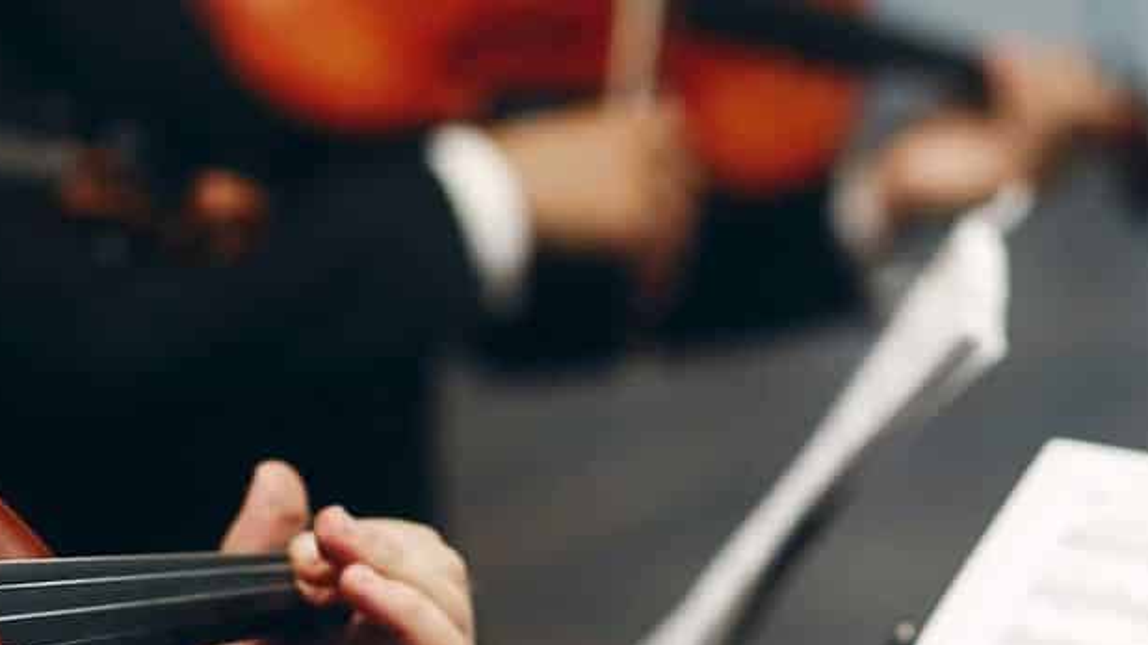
In camera coordinates, the white shirt cuff at (485, 210) has a depth of 1.4 metres.
Between pixel (322, 357) and pixel (65, 603), the one more in the foreground is pixel (65, 603).
Seen from the camera, the sheet music at (721, 597) lies at a depth of 0.9 metres.
The distance between the lens and pixel (730, 34) is 1.7 metres.
The estimated depth of pixel (363, 19) from the camera is 1.5 metres.
As the crow flies, the white shirt cuff at (485, 210) to the sheet music at (721, 597) is 0.6 metres.
